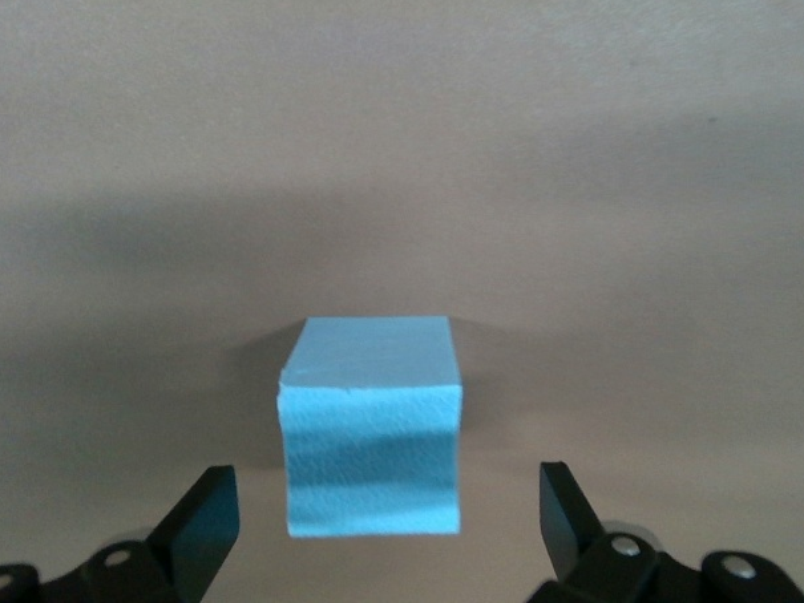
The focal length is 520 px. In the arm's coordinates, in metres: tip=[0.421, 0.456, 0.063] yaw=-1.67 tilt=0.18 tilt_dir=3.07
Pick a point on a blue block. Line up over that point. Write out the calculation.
Blue block: at (374, 423)
Going straight down, the gripper lands at: (389, 473)
Error right in the picture ≈ -0.003 m
Error up in the picture ≈ 0.025 m
Picture right, in the arm's axes = (cos(yaw), sin(yaw)) = (cos(-1.67), sin(-1.67)) = (-0.099, -0.995)
Picture up, in the arm's axes = (-sin(yaw), cos(yaw)) = (0.995, -0.099)
Move = error right * picture right + error up * picture up = -0.003 * (-0.099, -0.995) + 0.025 * (0.995, -0.099) = (0.025, 0.001) m
Target = tip + move = (0.421, 0.456) + (0.025, 0.001) = (0.446, 0.457) m
Length of the move = sqrt(0.025^2 + 0.001^2) = 0.025 m
Already lined up (within 0.02 m)? 0.025 >= 0.02, so no
